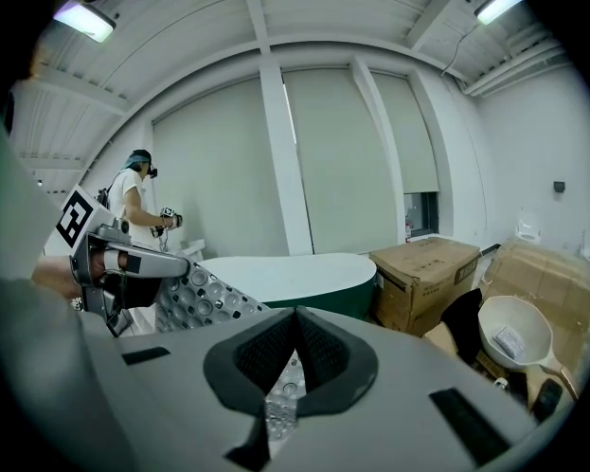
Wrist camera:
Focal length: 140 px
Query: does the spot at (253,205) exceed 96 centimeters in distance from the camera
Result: Yes.
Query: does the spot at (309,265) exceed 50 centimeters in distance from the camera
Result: Yes.
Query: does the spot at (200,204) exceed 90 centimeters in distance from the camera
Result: Yes.
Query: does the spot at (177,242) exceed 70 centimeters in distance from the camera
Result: Yes.
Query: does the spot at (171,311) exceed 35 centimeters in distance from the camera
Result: No.
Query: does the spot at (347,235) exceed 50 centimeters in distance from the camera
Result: Yes.
